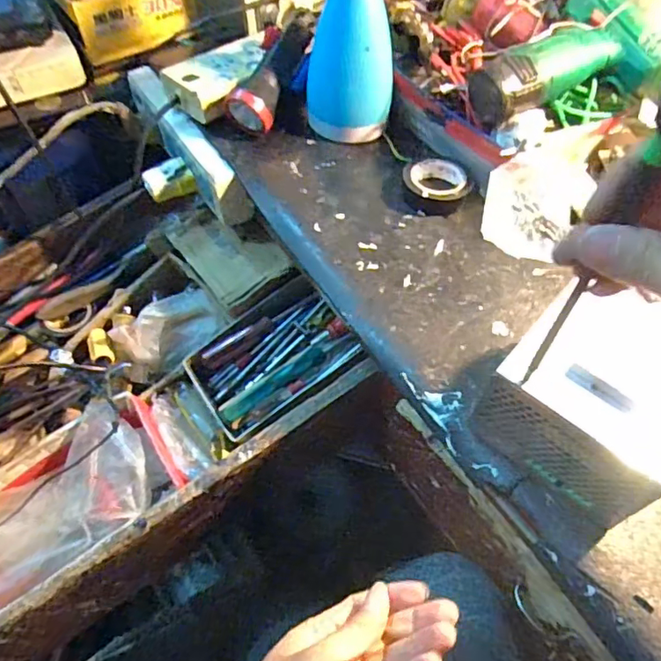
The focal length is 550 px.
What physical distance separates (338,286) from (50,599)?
35.2cm

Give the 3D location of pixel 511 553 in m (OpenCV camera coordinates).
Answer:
(0.142, 0.174, 0.416)

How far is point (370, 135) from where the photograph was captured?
55.7 centimetres

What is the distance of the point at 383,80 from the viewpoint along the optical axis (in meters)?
0.535

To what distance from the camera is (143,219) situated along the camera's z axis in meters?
0.623

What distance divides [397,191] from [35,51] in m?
0.413

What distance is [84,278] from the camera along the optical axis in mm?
637

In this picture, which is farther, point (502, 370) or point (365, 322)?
point (365, 322)

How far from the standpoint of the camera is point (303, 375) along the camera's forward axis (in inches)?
20.28

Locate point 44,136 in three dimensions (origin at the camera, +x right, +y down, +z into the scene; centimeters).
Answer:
(-28.0, -18.9, 56.8)

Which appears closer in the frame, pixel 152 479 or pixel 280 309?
pixel 152 479

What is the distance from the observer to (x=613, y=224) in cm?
21.3

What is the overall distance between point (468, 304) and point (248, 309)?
0.225 meters

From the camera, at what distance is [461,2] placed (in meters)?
0.614

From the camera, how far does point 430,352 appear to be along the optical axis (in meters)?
0.415

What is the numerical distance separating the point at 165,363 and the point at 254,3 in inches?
15.99

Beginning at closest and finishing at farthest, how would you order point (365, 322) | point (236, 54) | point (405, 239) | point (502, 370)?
point (502, 370) < point (365, 322) < point (405, 239) < point (236, 54)

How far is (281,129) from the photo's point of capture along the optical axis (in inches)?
22.50

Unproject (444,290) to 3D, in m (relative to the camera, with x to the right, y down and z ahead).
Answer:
(0.094, -0.032, 0.449)

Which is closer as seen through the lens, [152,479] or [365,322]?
[365,322]

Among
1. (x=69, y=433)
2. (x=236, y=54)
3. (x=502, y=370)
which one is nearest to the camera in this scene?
(x=502, y=370)

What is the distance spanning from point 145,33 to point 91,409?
42.9cm

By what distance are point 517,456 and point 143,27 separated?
61.1 cm
